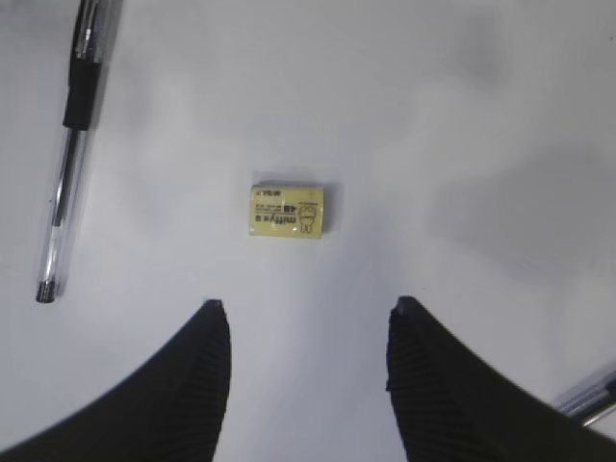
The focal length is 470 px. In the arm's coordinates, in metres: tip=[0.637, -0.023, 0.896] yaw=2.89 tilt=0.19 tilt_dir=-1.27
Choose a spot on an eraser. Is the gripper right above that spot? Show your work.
Eraser: pixel (287, 211)
Spot straight below the gripper: (321, 220)
Gap right in the image ≈ -0.015 m
Gap up in the image ≈ 0.003 m
Image right, in the arm's axes = (cos(yaw), sin(yaw)) = (cos(2.89), sin(2.89)) = (-0.969, 0.249)
Image up, in the arm's axes = (-sin(yaw), cos(yaw)) = (-0.249, -0.969)
Move = gap right × image right + gap up × image up = -0.015 × (-0.969, 0.249) + 0.003 × (-0.249, -0.969) = (0.014, -0.007) m
Goal = tip + move = (0.637, -0.023) + (0.014, -0.007) = (0.651, -0.030) m
Distance to move = √(0.014² + (-0.007)²) = 0.016 m
Lined up (within 0.02 m)? 0.016 < 0.02, so yes
